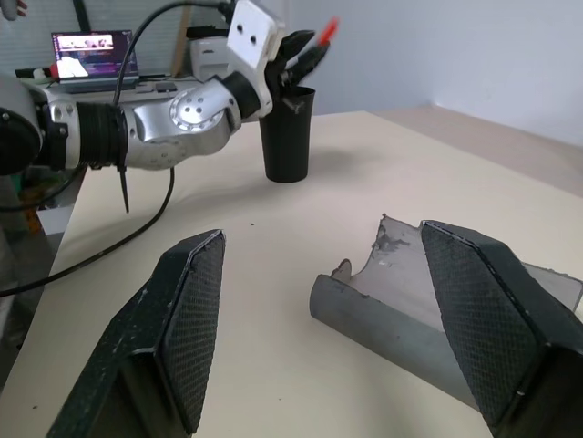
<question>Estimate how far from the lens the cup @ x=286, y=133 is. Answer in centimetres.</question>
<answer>Looks like 45.4 centimetres.</answer>
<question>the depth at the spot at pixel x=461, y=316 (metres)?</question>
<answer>It's roughly 0.080 metres from the lens.</answer>
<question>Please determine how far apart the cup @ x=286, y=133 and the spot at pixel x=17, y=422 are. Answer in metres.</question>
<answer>0.368 metres or so.</answer>
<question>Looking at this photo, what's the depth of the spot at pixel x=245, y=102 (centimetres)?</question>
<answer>About 37.6 centimetres from the camera.</answer>
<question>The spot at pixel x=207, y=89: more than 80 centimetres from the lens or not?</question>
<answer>No</answer>
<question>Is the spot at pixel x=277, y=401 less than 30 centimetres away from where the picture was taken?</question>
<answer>Yes</answer>
